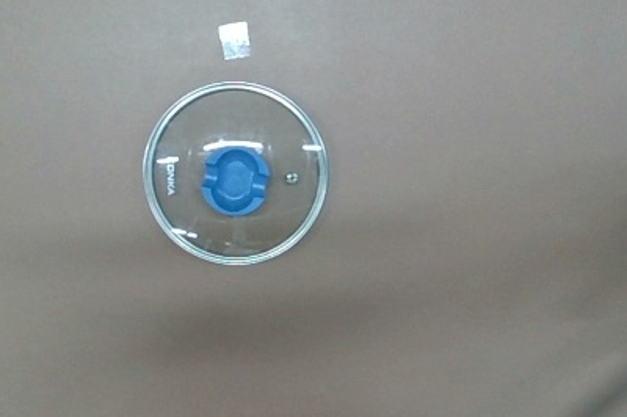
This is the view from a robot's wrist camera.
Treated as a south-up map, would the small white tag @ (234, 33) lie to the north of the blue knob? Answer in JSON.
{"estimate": "no"}
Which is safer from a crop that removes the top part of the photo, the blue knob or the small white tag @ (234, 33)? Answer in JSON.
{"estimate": "the blue knob"}
